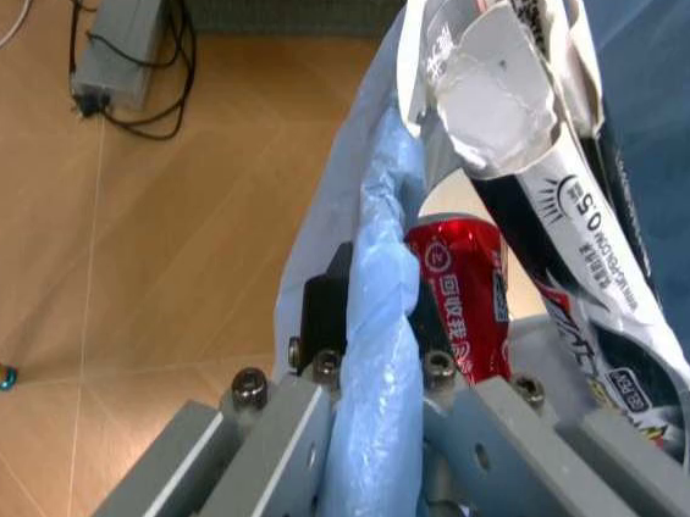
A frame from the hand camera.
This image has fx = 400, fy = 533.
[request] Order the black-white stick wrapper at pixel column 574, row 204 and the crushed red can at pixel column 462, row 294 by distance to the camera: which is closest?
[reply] black-white stick wrapper
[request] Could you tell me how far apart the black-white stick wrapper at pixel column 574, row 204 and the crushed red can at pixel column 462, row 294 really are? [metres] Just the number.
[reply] 0.062
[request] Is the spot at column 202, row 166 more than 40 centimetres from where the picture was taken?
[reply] Yes.
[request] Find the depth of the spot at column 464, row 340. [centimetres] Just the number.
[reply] 13.7
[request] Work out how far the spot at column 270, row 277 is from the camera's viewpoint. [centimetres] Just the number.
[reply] 79.2
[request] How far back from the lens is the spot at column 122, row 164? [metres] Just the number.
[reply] 0.817
